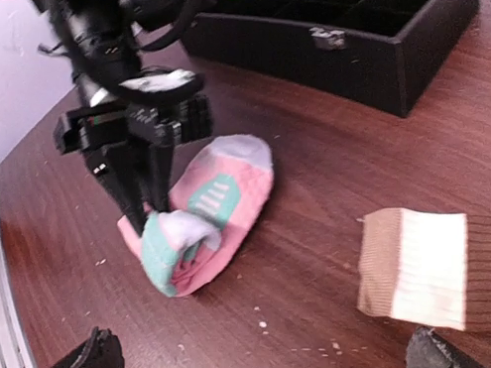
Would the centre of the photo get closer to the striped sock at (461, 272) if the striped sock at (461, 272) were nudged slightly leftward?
yes

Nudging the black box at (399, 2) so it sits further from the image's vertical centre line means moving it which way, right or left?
right

